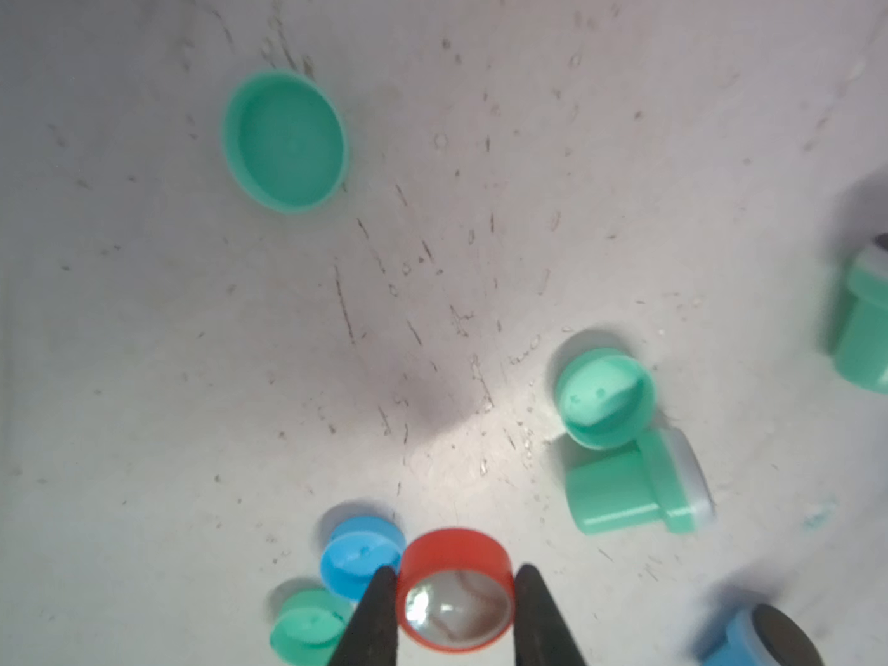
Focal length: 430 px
Query: Is the breadth of the red cap located at (454, 574) smaller than 10 mm? Write 1 for yes and 0 for no.
Result: 0
Query: So which is further, the blue cap located at (365, 546) or the red cap located at (454, 574)?
Result: the blue cap
